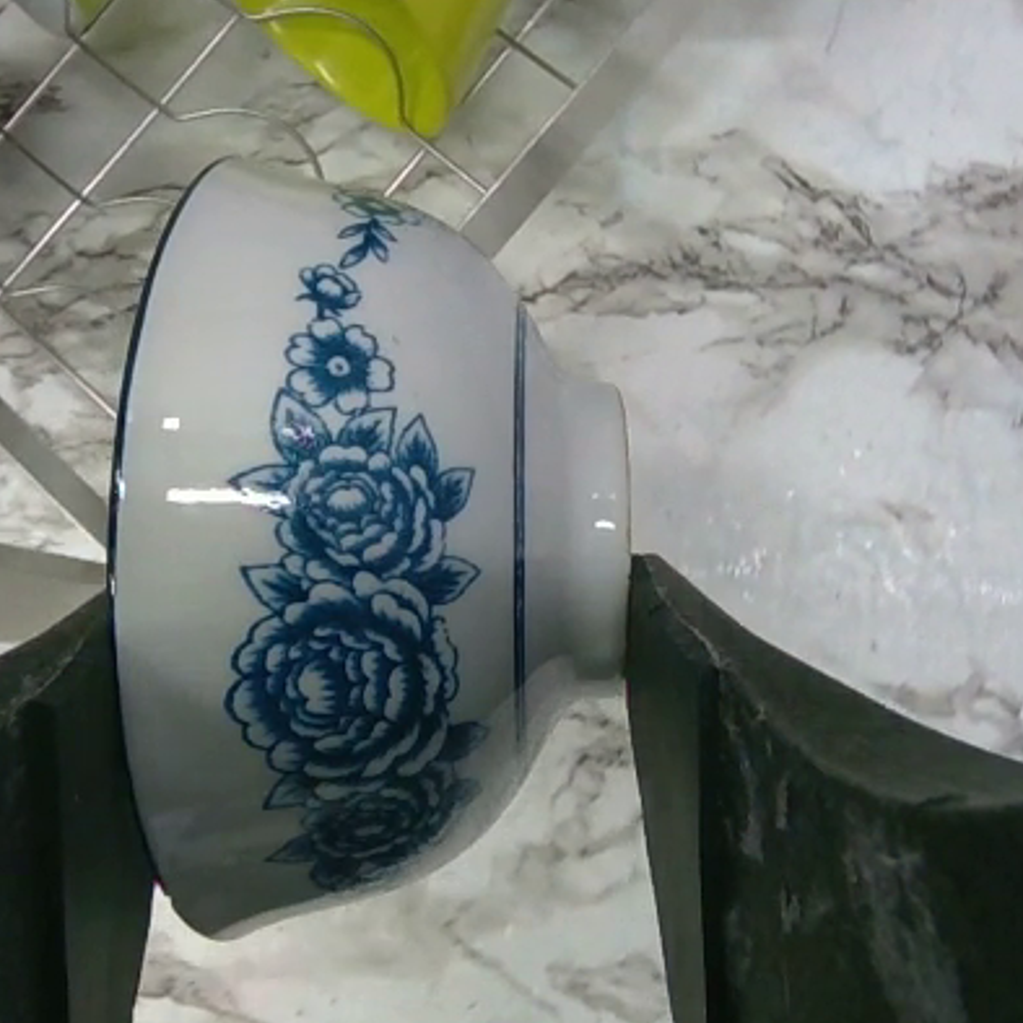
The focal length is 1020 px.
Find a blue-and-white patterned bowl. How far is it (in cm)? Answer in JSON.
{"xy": [359, 595], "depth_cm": 10.9}
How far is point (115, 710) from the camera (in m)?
0.115
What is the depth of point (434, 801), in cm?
12.0
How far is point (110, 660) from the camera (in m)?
0.115
